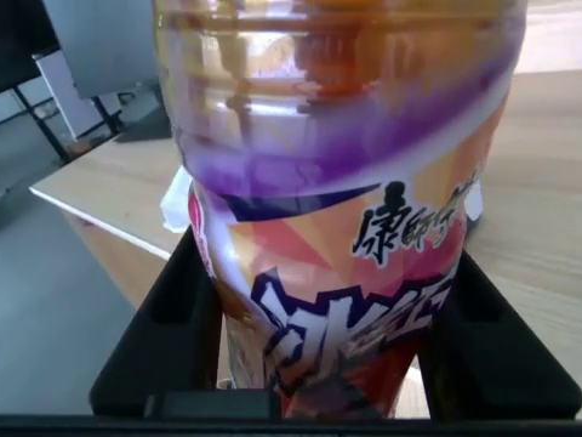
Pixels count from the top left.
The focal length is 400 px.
> What's the depth of point (129, 35) in this frame?
916 mm
> how far point (270, 251) from point (536, 202)
393 mm
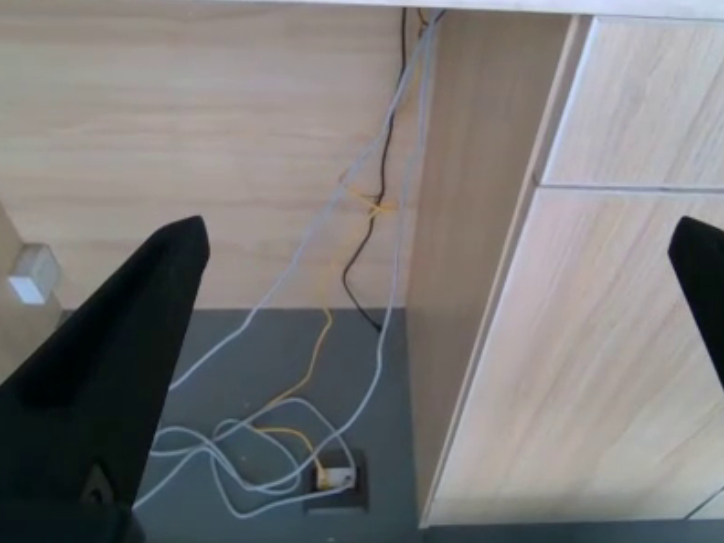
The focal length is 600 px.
> What's the depth of point (638, 324) in this frame?
531 mm
> how far point (377, 330) from point (531, 267)
856 mm
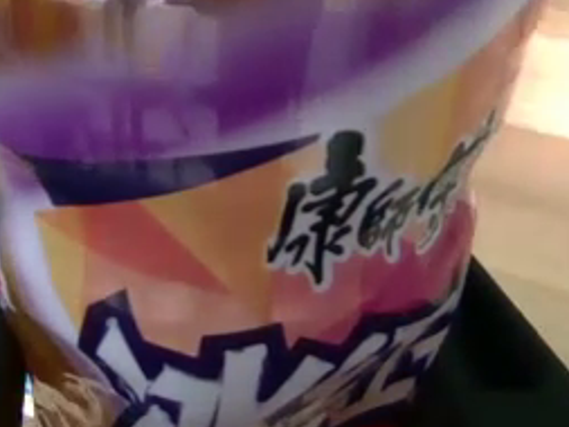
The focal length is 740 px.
> What's the depth of point (567, 162) in this frame?
619 mm
> how far point (12, 318) from point (23, 230)
18 mm
